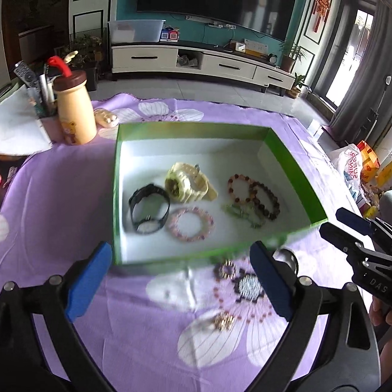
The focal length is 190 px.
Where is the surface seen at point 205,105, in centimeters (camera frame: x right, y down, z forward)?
(3.1, -24.7, 46.4)

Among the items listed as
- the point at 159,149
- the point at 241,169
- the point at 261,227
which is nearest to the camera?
the point at 261,227

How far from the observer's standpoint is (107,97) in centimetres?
122.2

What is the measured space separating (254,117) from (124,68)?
148.8cm

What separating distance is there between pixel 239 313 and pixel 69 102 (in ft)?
1.344

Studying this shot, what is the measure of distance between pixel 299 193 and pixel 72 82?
41.3cm

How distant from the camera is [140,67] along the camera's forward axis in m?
1.339

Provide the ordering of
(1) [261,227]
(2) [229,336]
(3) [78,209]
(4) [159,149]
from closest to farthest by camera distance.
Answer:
(2) [229,336], (3) [78,209], (1) [261,227], (4) [159,149]

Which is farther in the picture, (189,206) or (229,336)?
(189,206)

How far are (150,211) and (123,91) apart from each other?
58.25 inches

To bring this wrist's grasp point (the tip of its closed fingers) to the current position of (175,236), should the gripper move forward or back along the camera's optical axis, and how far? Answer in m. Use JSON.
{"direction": "forward", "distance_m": 0.110}

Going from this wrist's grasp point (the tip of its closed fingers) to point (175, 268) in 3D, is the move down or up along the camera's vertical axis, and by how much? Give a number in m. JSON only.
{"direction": "down", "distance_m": 0.048}

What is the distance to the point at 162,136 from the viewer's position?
0.284 meters

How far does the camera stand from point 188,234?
0.806 feet

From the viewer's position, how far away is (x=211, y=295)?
8.11 inches

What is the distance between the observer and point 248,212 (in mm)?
284

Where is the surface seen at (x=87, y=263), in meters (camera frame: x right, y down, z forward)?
(-0.054, 0.035, 0.078)

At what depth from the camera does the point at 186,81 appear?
1.569 m

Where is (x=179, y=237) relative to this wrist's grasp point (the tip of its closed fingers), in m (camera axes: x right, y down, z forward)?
(-0.009, 0.023, 0.110)

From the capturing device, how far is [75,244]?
0.660ft

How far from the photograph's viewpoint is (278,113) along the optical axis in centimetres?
55.0

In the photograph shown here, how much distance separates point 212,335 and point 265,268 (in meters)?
0.154

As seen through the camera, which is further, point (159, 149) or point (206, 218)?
point (159, 149)

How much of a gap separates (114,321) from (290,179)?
333 millimetres

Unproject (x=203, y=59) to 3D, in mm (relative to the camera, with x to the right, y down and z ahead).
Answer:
(105, -1275, 1408)

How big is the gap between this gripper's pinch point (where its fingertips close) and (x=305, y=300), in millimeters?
94
